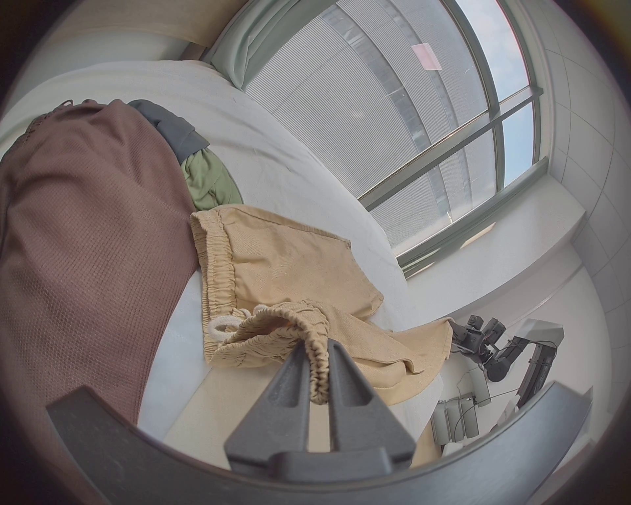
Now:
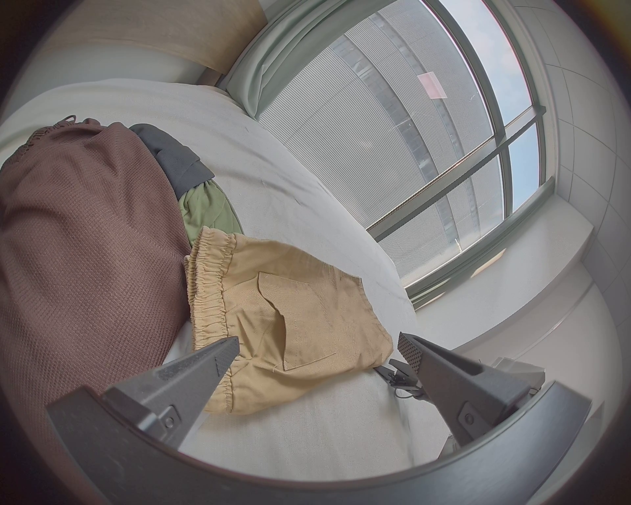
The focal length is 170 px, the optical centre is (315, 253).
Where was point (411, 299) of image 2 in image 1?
[402, 268]
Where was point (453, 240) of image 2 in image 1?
[444, 212]
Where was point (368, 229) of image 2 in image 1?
[359, 198]
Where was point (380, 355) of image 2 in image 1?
[370, 311]
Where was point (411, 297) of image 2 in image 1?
[402, 266]
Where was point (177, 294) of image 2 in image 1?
[187, 245]
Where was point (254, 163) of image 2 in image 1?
[245, 133]
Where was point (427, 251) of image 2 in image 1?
[418, 221]
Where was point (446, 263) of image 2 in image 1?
[436, 233]
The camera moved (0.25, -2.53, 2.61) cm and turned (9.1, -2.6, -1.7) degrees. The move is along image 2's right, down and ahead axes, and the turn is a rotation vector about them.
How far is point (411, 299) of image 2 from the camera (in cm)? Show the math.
In image 1: (402, 268)
Lens distortion: too large to triangulate
Estimated depth: about 185.4 cm
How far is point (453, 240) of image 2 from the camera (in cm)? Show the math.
In image 1: (444, 212)
Lens distortion: too large to triangulate
Estimated depth: about 159.9 cm
